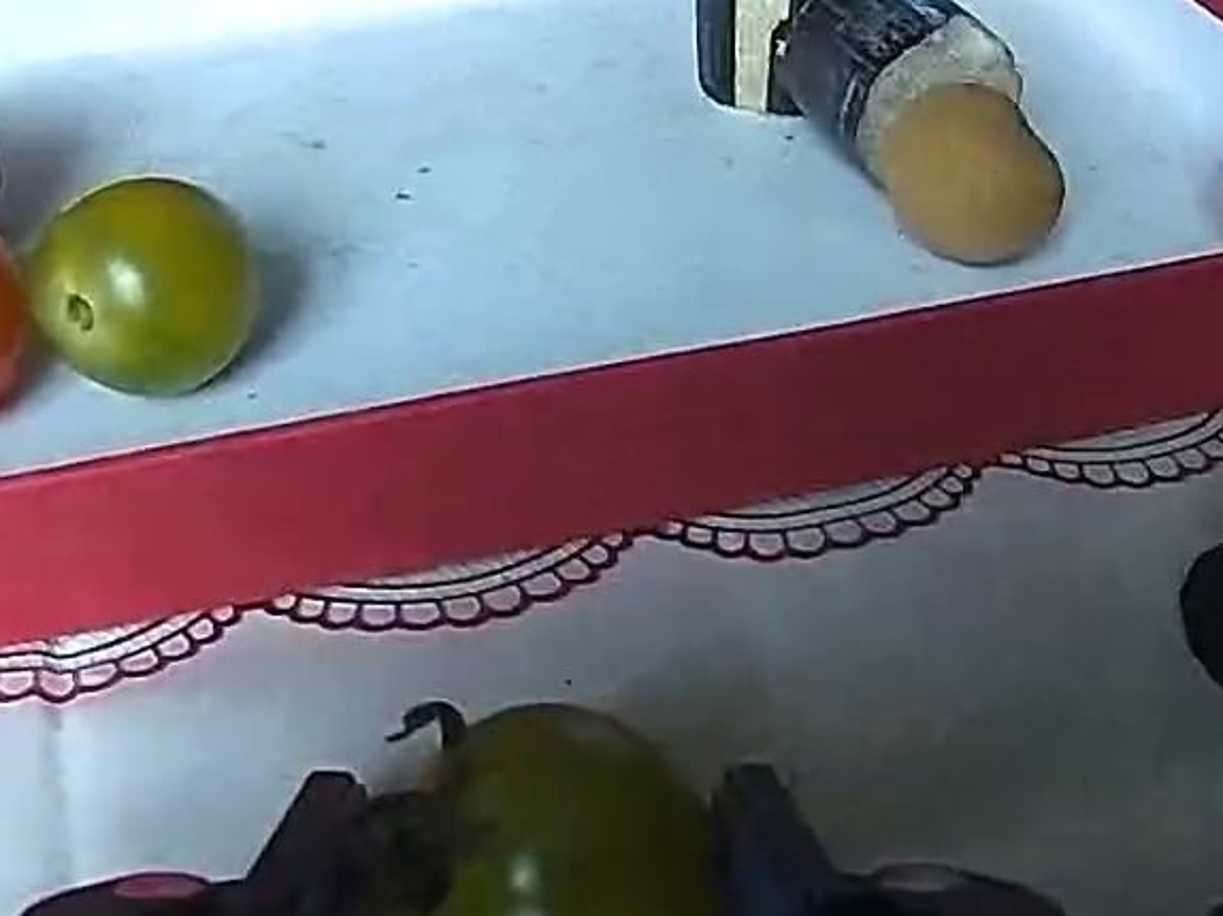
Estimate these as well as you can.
Query: Which vertical edge of the frame is not the closest one to the green tomato seen at x=145, y=286, left or right?
A. right
B. left
Result: A. right
Query: Hit the green tomato seen at x=145, y=286 sideways toward the farthest side edge of the frame. Which way is that, right or left?
A. right
B. left
Result: A. right
